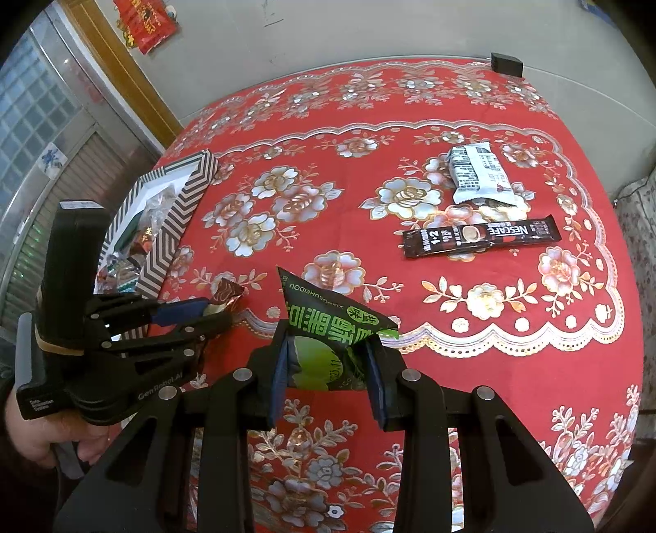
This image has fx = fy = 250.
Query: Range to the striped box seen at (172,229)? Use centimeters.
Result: 27.4
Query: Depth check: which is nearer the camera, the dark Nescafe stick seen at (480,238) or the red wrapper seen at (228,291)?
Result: dark Nescafe stick
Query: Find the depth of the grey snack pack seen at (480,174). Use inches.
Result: 7.3
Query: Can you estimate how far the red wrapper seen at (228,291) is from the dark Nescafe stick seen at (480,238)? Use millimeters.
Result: 215
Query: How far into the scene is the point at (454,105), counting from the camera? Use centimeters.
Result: 27.0
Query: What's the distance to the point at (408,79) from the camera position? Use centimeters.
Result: 33.5
